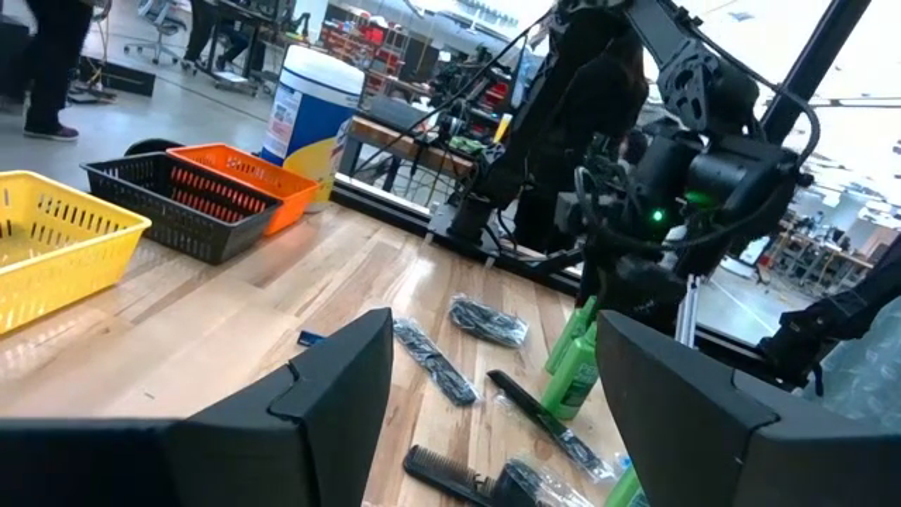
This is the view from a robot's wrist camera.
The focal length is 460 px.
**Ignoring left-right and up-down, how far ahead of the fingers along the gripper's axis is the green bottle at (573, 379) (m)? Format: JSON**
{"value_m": 0.260}

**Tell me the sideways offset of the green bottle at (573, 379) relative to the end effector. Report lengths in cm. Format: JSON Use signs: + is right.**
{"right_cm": 10.0}

